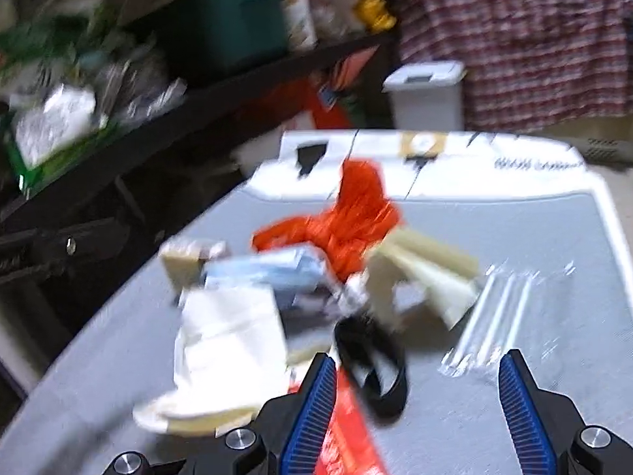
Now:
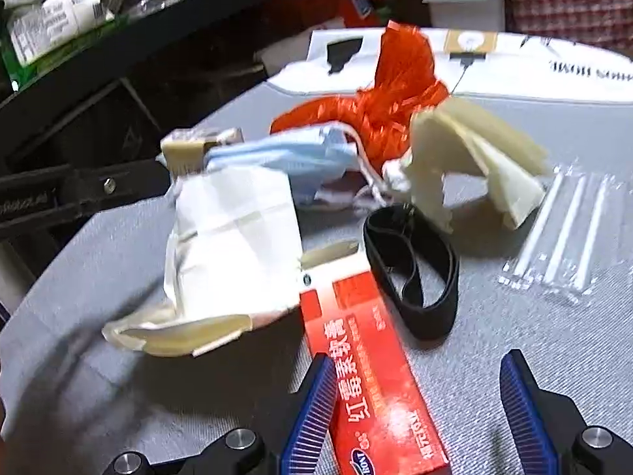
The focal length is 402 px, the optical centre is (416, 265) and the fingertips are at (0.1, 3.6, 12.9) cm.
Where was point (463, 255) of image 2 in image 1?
[411, 351]
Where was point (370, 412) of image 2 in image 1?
[344, 468]
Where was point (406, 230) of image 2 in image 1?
[367, 333]
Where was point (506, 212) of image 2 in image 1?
[442, 317]
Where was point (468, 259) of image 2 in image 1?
[415, 353]
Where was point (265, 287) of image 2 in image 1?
[259, 380]
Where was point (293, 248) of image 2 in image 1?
[280, 350]
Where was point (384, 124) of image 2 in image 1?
[346, 241]
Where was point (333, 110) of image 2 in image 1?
[305, 231]
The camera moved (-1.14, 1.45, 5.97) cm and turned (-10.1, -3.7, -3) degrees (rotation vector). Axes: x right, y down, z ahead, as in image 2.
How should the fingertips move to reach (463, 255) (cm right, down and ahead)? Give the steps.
In image 1: (411, 351)
Lens distortion: small
With the camera's turn undone = (411, 351) rotated by (10.1, 3.7, 3) degrees = (434, 279)
Disparity in x = 434 - 463 = -29 px
Pixels from centre = 434 - 416 = 18 px
Depth = (focal length * move right - pixels from centre * move ahead) / disparity = (402 * (-1.14) - 18 * 5.97) / (-29) = (-458.28 - 107.46) / (-29) = -565.74 / (-29) = 19.5 cm
Right of the camera = (x - centre x) * depth / focal length = (463 - 416) * 19.5 / 402 = 2.3 cm
Down from the camera = (y - centre y) * depth / focal length = (255 - 265) * 19.5 / 402 = -0.5 cm
Offset = (right, down, depth) - fingertips = (2.3, -0.5, 19.5) - (0.1, 3.6, 12.9) = (2.2, -4.1, 6.6) cm
Between the fingers? no
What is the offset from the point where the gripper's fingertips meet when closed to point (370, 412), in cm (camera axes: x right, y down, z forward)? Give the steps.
In image 1: (344, 468)
Lens distortion: too large to triangulate
Estimated depth: about 12.5 cm
Right of the camera: about -1.5 cm
Down from the camera: about 4.8 cm
Offset = (right, down, depth) - fingertips = (-1.5, 4.8, 12.5) - (0.1, 3.6, 12.9) = (-1.6, 1.2, -0.4) cm
Between the fingers? maybe
